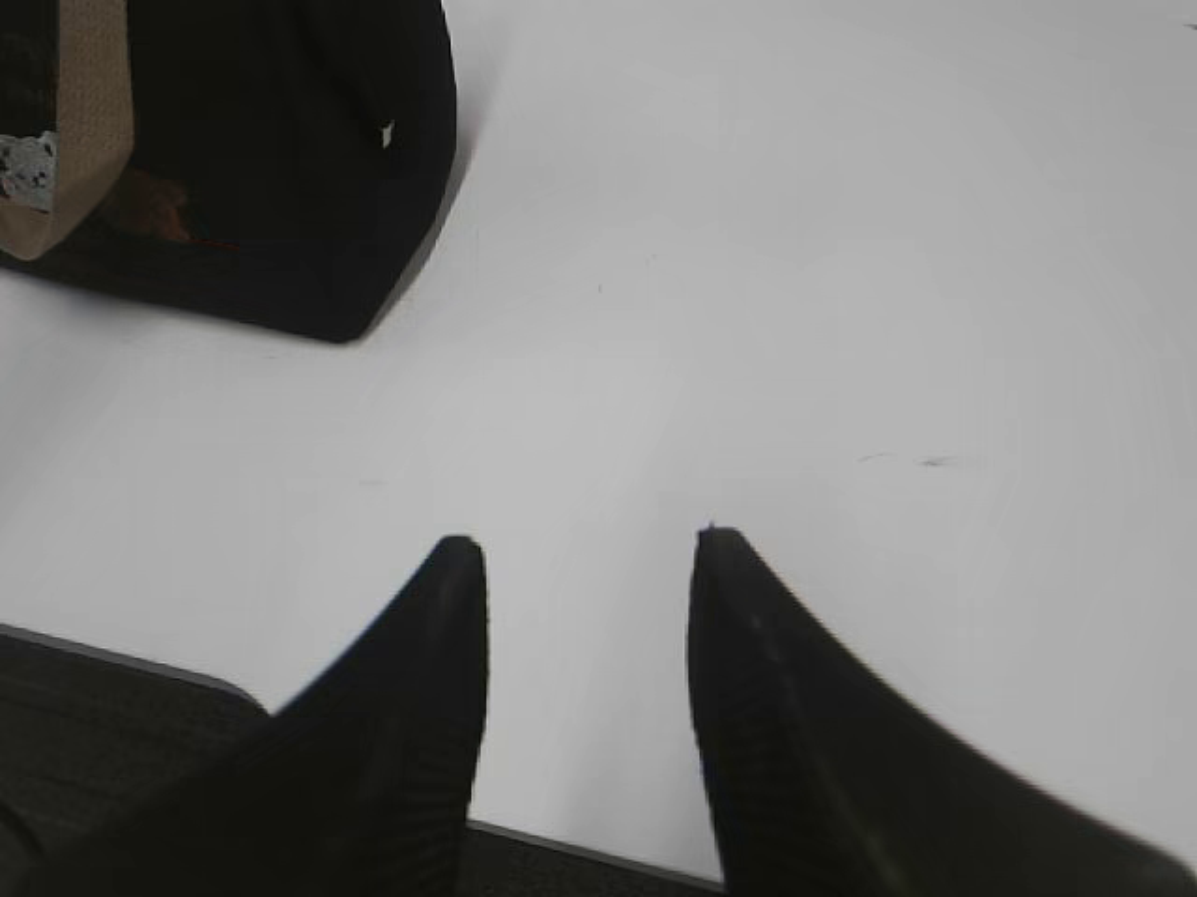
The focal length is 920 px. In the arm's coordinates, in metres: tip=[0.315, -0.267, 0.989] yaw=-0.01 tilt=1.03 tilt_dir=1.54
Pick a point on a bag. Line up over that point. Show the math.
Bag: pixel (238, 159)
Where the gripper would land: (566, 867)
Gap right in the image: about -0.127 m
Gap up in the image: about 0.237 m
Image right, in the arm's axes = (cos(yaw), sin(yaw)) = (cos(-0.01), sin(-0.01)) = (1.000, -0.010)
Image up, in the arm's axes = (-sin(yaw), cos(yaw)) = (0.010, 1.000)
Move = gap right * image right + gap up * image up = -0.127 * (1.000, -0.010) + 0.237 * (0.010, 1.000) = (-0.125, 0.238) m
Goal = tip + move = (0.315, -0.267) + (-0.125, 0.238) = (0.190, -0.029) m
Distance to move = sqrt((-0.125)^2 + 0.238^2) = 0.269 m
Lined up before the move (within 0.02 m)? 0.269 >= 0.02, so no
